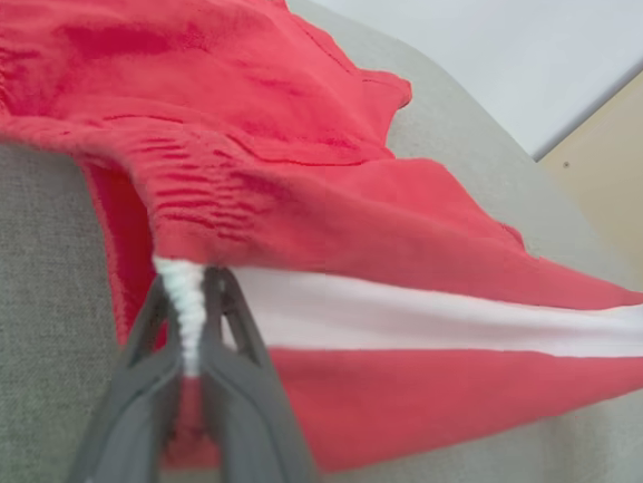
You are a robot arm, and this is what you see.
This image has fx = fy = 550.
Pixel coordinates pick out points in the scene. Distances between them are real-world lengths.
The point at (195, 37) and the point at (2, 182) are 11 cm apart.
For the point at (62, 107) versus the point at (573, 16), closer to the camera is the point at (62, 107).
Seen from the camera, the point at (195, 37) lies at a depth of 22 cm.
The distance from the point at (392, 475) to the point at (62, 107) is 18 cm.
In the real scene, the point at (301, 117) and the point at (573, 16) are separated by 99 cm, point to point.
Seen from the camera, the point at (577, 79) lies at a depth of 125 cm.
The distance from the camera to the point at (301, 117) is 26 cm.
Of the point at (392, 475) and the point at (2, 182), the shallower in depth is the point at (2, 182).
